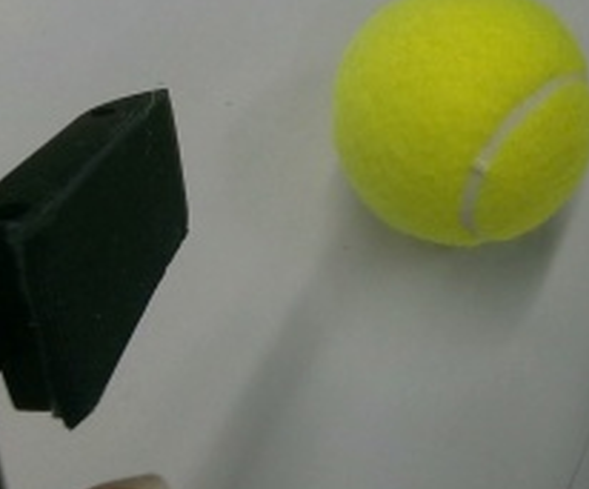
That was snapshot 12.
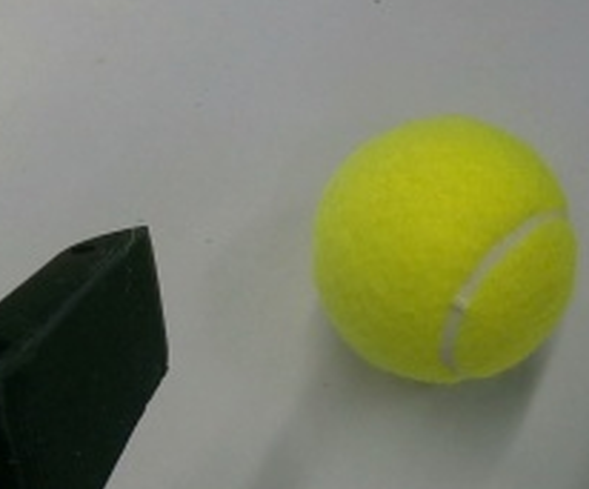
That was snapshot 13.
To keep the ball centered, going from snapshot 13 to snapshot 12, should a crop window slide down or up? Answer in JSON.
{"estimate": "up"}
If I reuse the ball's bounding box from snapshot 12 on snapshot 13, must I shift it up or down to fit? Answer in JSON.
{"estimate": "down"}
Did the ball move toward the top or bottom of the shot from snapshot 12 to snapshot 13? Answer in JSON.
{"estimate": "bottom"}
